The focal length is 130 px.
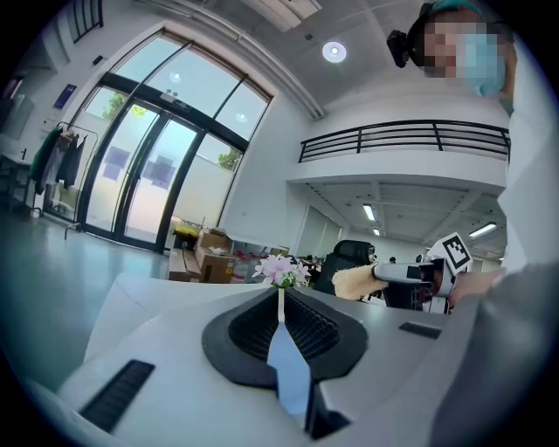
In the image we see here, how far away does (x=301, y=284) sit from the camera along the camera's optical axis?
48.4cm

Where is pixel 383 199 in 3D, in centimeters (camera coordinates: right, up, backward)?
(256.2, 56.2, -272.9)

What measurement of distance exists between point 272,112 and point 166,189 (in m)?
2.920

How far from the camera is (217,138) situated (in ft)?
7.473

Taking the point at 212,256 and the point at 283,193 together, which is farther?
the point at 283,193

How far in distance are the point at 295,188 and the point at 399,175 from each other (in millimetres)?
2384

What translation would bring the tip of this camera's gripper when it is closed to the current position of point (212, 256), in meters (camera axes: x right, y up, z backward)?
(-0.901, -0.400, -1.507)

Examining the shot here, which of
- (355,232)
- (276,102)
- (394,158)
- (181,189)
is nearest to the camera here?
(394,158)

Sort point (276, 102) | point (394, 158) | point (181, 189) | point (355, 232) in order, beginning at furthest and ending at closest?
point (355, 232) > point (276, 102) > point (181, 189) > point (394, 158)

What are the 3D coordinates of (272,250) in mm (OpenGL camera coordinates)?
(-172, -626, -2908)

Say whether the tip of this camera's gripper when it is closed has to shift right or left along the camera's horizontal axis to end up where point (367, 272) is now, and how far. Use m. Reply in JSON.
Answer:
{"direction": "right", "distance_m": 0.139}

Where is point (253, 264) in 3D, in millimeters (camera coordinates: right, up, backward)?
(-418, -675, -2043)

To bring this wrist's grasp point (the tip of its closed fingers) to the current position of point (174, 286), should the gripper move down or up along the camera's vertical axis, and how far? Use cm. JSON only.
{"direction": "down", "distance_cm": 16.0}

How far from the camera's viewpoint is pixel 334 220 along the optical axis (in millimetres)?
5243

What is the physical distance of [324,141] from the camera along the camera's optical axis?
9.412ft

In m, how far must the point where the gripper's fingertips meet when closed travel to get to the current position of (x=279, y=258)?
0.391

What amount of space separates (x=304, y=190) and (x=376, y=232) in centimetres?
376.7

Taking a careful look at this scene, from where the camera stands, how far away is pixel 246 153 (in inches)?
101.75

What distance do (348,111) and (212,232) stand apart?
434.3 cm

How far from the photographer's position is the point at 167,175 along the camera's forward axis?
179.6 centimetres

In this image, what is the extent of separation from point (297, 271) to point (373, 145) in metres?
2.900

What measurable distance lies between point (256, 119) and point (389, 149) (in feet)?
9.871

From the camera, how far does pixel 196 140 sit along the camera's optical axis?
6.554 ft

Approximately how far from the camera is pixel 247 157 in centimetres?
248.6

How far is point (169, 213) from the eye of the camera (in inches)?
74.65

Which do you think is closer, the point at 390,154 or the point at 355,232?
the point at 390,154

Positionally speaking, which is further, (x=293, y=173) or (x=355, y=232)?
(x=355, y=232)
